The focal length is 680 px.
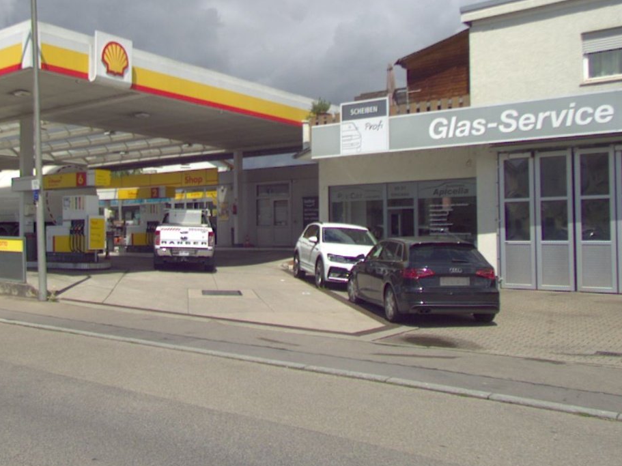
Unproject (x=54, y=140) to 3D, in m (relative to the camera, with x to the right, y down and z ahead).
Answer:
(-10.79, -3.78, 27.42)

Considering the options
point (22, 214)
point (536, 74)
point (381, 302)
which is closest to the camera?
point (381, 302)

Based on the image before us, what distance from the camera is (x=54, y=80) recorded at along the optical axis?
16.5 metres

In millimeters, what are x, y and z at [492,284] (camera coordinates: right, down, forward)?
(2797, 788, 11416)

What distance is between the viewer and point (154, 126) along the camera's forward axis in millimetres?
23996

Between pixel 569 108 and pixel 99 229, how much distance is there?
501 inches

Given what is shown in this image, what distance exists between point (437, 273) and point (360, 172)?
1085 centimetres

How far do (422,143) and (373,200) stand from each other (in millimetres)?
3499

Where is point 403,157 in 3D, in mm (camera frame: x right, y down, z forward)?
(2696, -2200, 21163)

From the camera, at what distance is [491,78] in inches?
747

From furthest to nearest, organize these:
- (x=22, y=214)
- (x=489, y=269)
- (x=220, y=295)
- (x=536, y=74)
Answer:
(x=22, y=214)
(x=536, y=74)
(x=220, y=295)
(x=489, y=269)

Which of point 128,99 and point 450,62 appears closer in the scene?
point 128,99

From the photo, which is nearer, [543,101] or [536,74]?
[543,101]

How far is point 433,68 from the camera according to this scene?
20.3 m

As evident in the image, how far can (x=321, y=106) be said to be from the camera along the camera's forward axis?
22.2 metres

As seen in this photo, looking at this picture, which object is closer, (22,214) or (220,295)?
(220,295)

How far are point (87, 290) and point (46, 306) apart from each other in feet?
7.32

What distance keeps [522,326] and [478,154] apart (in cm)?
836

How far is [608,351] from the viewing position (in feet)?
31.8

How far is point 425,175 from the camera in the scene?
20.8 meters

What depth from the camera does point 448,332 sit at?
11.1 metres

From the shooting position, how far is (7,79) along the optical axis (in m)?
15.3

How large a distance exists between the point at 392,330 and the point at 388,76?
11.8 m
